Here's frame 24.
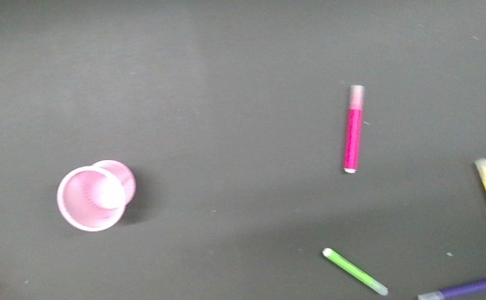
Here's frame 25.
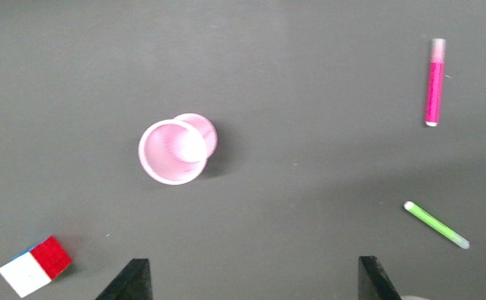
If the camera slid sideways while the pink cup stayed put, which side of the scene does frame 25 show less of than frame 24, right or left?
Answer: right
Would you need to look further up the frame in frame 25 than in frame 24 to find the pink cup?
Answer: yes
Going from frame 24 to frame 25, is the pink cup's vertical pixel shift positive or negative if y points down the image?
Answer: negative
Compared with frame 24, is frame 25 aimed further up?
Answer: no
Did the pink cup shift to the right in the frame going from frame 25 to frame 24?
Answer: no
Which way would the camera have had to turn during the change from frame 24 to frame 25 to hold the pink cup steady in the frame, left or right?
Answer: right
